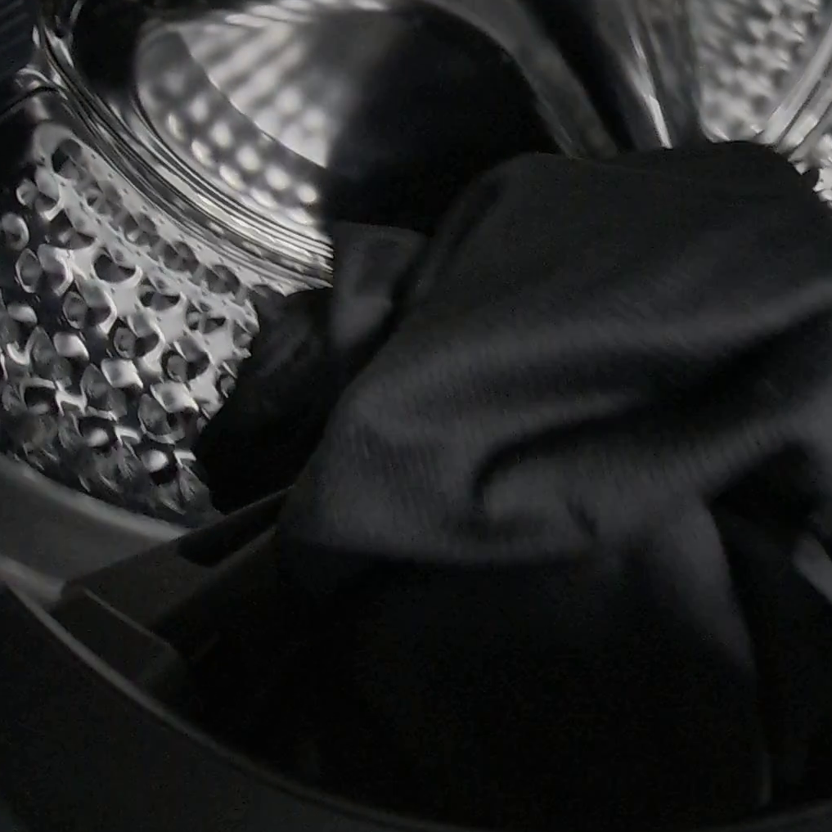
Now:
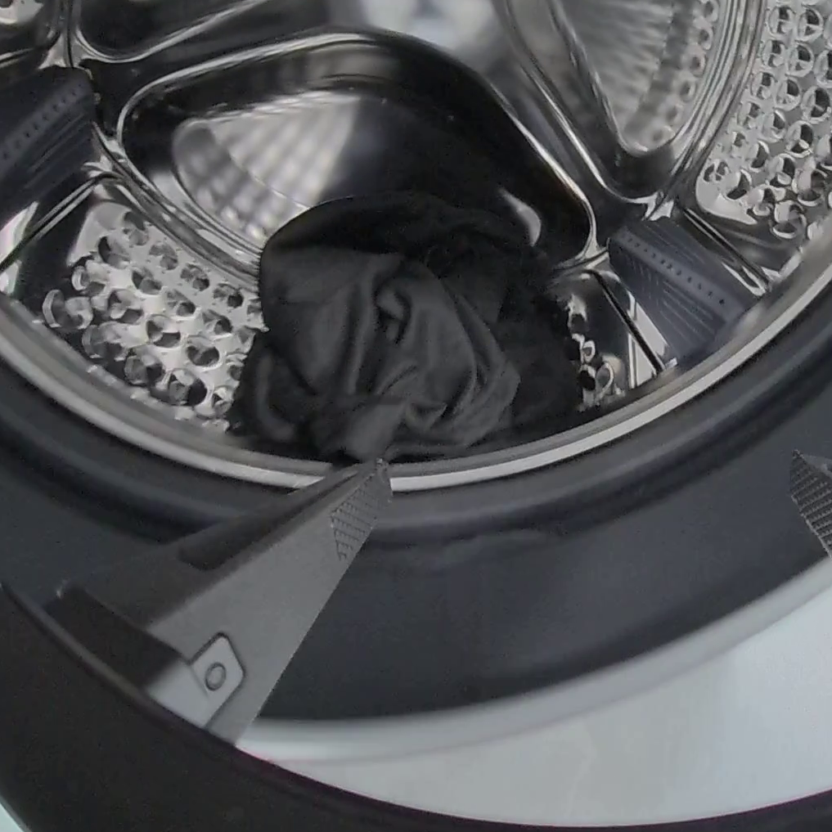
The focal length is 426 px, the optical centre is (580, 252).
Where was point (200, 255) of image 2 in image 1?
[152, 201]
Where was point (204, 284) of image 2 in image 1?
[159, 238]
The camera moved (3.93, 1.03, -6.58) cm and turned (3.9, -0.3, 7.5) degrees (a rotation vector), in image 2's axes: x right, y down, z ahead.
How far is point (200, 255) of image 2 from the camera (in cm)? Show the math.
Match in image 1: (152, 201)
Lens distortion: too large to triangulate
Depth ≈ 23.3 cm
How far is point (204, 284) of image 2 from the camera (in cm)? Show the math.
Match in image 1: (159, 238)
Lens distortion: too large to triangulate
Depth ≈ 22.7 cm
